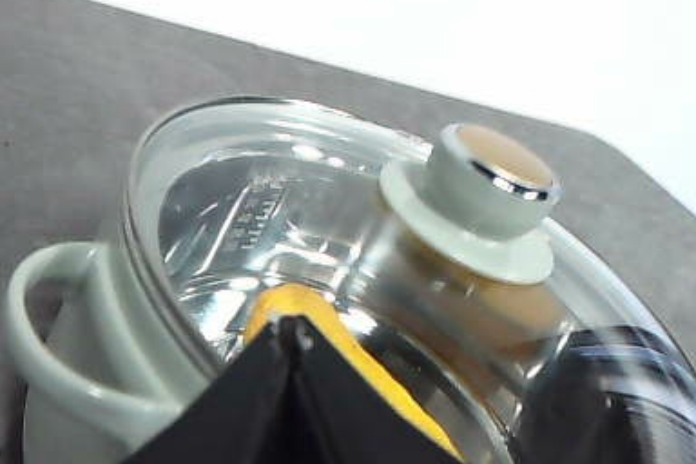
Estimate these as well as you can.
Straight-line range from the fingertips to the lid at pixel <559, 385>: 26.7 centimeters.
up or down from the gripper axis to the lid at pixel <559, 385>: Down.
